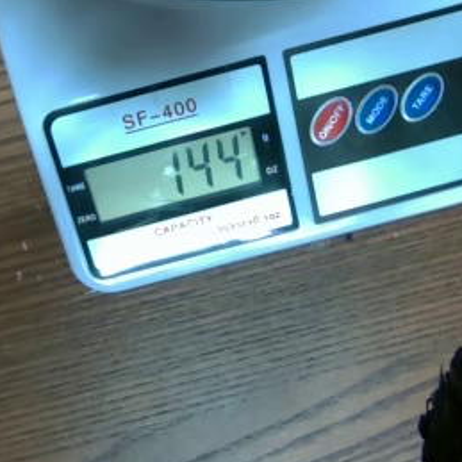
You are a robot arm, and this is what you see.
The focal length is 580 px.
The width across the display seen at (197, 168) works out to 1.7 cm.
